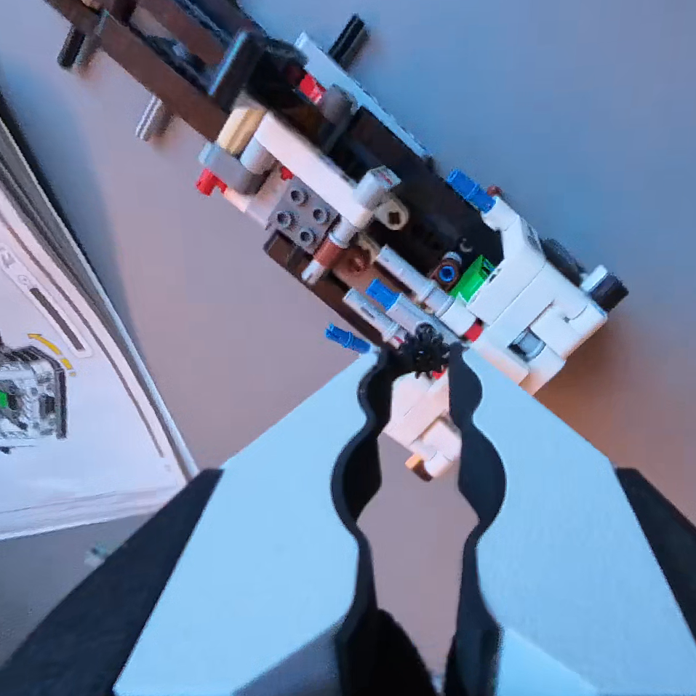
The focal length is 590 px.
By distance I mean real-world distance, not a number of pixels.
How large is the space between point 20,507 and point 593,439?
0.949 ft

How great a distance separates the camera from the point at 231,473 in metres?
0.10

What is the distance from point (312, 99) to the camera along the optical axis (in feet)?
0.59

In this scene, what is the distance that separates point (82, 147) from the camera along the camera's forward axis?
24.4 cm

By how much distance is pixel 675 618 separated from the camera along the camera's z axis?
64mm

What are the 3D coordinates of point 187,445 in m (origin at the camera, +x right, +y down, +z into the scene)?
(-0.073, 0.049, 0.283)

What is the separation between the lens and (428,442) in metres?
0.18

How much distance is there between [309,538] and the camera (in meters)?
0.08

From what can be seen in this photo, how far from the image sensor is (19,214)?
0.781 feet

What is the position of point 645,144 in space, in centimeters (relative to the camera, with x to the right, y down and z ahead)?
(9.9, -6.6, 19.2)

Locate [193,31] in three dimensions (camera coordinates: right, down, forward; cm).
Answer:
(-4.4, -9.3, 19.8)

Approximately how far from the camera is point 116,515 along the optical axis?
307 millimetres

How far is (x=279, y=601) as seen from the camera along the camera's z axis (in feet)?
0.24
